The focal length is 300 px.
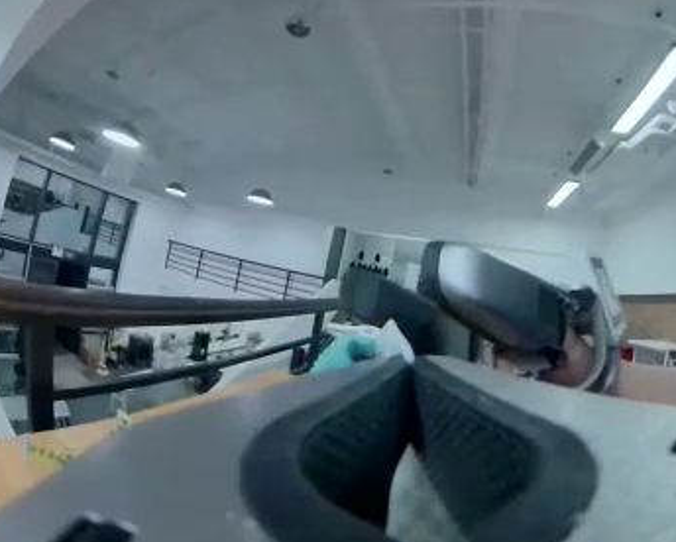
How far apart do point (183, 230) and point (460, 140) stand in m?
6.21

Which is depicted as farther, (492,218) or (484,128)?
(492,218)

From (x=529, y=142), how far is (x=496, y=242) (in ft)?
6.73

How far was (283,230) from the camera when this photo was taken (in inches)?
243.56

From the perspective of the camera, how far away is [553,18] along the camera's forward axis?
142.7 cm

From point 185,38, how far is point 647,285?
6924 mm

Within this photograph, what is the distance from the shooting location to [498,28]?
168.8cm

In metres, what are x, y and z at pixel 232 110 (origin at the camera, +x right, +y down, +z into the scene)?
(-1.798, -2.474, 4.356)

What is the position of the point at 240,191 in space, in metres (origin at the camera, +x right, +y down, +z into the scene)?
(-2.179, -1.678, 6.426)

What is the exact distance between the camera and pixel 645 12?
3.017 feet

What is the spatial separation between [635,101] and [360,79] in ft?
9.61

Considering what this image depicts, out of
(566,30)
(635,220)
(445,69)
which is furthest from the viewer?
(635,220)

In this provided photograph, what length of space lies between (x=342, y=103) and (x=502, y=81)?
7.040 ft

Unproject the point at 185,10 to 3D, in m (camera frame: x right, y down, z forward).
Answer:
(-1.847, -2.657, 2.412)

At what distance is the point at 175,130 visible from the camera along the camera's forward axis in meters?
5.27

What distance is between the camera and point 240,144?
216.15 inches

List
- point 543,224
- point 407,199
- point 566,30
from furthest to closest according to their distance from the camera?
point 407,199, point 543,224, point 566,30

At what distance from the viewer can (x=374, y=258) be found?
688.9 centimetres

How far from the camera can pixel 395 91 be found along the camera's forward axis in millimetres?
3176

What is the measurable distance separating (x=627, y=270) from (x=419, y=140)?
13.023 feet

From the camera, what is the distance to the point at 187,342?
8006 millimetres

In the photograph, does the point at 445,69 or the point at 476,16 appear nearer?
the point at 476,16

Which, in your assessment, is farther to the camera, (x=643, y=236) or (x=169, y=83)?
(x=169, y=83)
